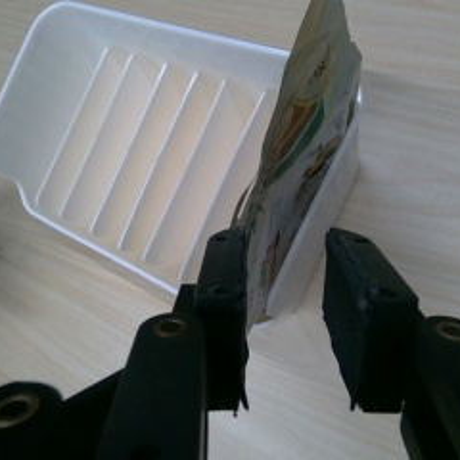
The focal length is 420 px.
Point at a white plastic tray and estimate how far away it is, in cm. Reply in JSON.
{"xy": [125, 129], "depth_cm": 28.5}
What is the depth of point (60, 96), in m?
0.301
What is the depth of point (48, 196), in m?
0.289
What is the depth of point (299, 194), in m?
0.177
